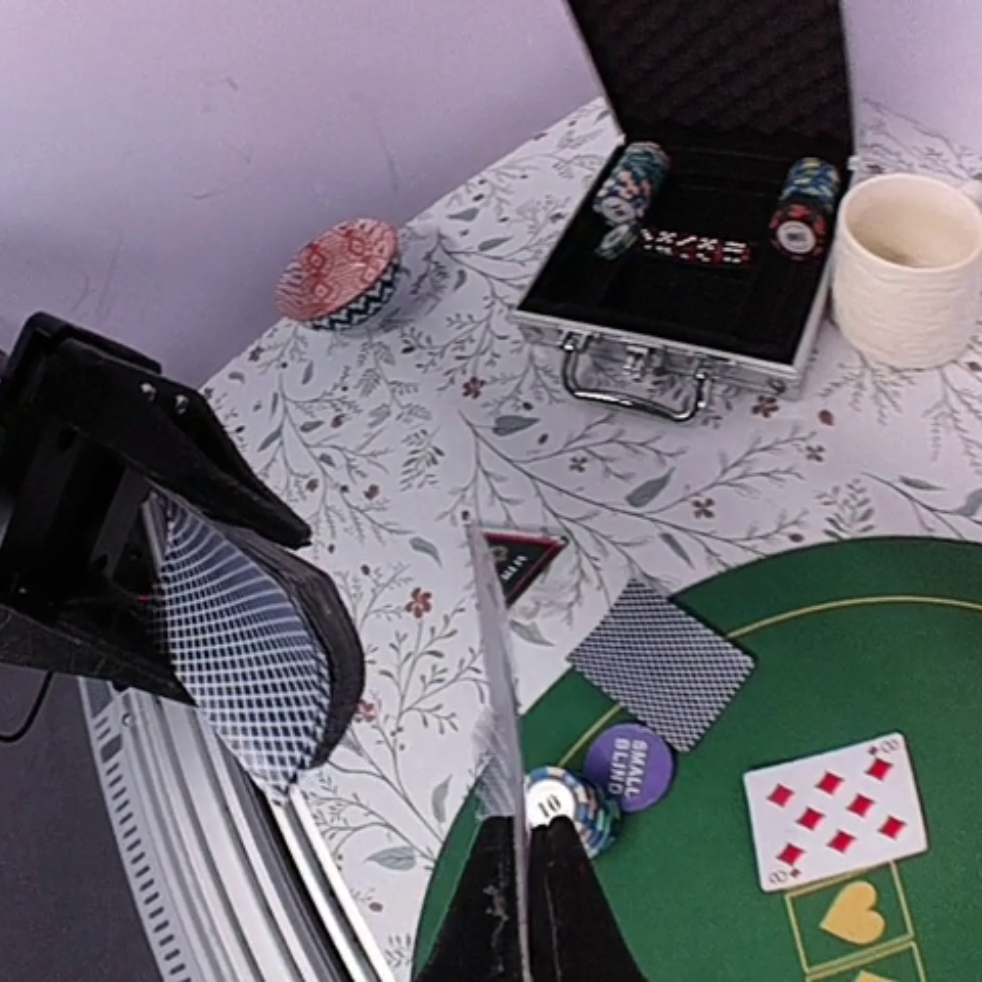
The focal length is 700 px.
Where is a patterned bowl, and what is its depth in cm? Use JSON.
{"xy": [363, 256], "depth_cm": 58.6}
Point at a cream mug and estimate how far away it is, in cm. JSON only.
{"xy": [913, 234], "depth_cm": 38.2}
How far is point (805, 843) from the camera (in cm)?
28.9
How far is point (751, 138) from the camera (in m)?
0.477
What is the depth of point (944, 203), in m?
0.349
